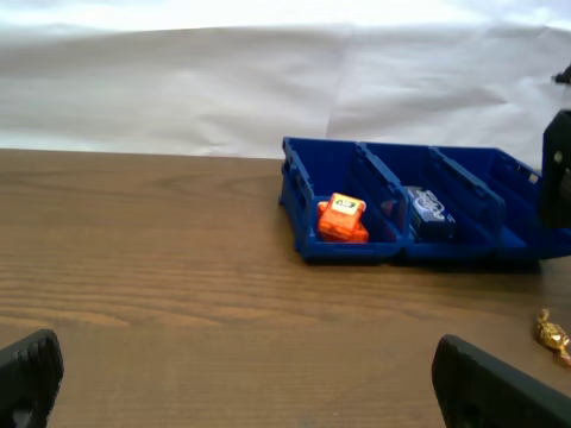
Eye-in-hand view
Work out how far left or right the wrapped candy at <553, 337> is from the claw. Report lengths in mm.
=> Right 254 millimetres.
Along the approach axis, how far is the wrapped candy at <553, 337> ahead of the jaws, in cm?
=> About 18.9 centimetres.
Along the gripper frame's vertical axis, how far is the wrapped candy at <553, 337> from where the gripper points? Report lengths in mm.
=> Down 162 millimetres.
